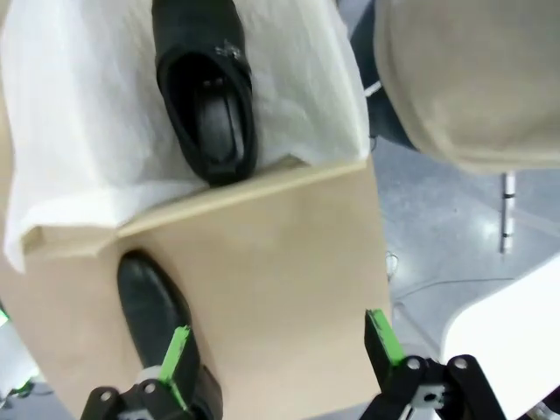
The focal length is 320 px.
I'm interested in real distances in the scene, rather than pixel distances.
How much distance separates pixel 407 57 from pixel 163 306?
43.6cm

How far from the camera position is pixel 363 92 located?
0.245 m

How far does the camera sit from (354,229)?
0.385 meters

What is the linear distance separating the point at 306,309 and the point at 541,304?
1.706 ft

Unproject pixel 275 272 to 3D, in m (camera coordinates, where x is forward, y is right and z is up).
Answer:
(0.388, -0.006, -0.068)

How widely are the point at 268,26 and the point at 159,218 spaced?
0.792 feet

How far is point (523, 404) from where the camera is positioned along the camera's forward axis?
1.953 ft

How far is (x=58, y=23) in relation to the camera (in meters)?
0.193

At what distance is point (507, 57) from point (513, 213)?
1560 millimetres

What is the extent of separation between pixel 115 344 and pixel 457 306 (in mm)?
1698

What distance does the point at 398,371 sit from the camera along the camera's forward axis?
0.291ft

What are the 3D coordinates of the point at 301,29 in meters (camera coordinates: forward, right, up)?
(0.230, 0.018, 0.154)

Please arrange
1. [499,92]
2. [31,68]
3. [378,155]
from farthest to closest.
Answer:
[378,155] > [499,92] > [31,68]

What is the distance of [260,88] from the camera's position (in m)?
0.332

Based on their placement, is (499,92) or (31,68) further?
(499,92)

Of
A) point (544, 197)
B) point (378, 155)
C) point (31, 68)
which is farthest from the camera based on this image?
point (544, 197)

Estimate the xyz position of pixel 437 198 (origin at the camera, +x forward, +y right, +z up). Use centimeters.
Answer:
(135.5, 73.2, 8.7)

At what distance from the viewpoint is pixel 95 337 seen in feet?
1.268

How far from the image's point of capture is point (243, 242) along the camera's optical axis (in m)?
0.374

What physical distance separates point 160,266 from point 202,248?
5.9 centimetres

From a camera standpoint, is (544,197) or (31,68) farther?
(544,197)

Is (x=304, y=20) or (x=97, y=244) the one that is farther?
(x=97, y=244)

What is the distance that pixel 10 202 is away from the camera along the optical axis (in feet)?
0.982
